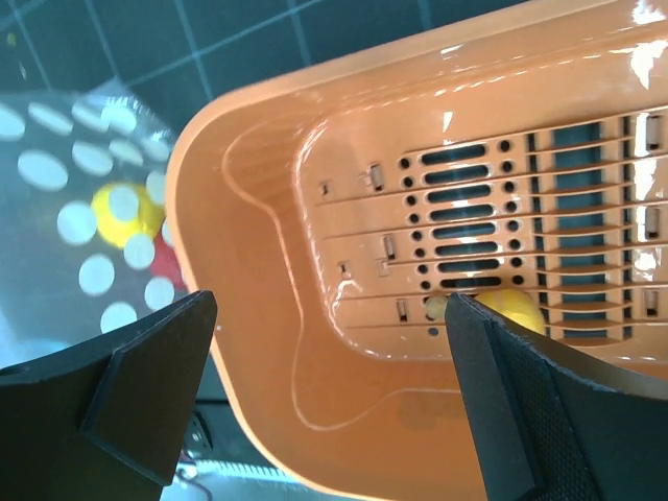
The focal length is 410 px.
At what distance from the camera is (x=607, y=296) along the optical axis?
31.6cm

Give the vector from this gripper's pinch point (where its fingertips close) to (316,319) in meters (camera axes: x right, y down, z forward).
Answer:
(-0.015, 0.049, 0.245)

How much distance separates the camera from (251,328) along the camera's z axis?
0.308 m

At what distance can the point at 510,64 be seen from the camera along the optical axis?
278 mm

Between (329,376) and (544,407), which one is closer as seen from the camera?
(544,407)

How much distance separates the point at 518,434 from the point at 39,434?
9.2 centimetres

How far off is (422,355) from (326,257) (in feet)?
0.434

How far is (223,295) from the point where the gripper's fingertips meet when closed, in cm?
15.5

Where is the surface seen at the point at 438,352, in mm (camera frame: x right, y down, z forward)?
(97, 96, 385)

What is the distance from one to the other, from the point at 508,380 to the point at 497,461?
0.079ft

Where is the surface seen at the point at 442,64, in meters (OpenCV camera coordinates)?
(0.052, -0.091, 0.199)

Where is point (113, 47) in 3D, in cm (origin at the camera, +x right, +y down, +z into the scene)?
(-22.8, -20.8, 41.5)

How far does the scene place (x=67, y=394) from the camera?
0.068 metres

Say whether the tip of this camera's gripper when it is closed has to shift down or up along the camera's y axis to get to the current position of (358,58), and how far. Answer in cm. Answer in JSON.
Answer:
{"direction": "up", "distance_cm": 10.2}

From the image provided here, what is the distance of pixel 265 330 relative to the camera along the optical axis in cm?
32.3

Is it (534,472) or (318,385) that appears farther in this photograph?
(318,385)

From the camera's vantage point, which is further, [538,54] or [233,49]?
[233,49]

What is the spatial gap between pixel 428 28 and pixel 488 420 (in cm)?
29.8

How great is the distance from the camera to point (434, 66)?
19.9cm

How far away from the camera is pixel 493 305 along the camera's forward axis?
309mm

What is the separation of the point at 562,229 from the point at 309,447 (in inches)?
10.09

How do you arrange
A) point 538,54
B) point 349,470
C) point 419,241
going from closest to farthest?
point 538,54, point 349,470, point 419,241

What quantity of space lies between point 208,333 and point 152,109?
0.363m

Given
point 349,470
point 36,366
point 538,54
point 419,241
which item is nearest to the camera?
point 36,366

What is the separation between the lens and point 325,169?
0.360 m

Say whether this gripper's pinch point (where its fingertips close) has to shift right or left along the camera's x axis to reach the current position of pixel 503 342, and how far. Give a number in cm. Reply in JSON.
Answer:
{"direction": "right", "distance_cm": 4.4}

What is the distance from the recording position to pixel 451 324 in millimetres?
144
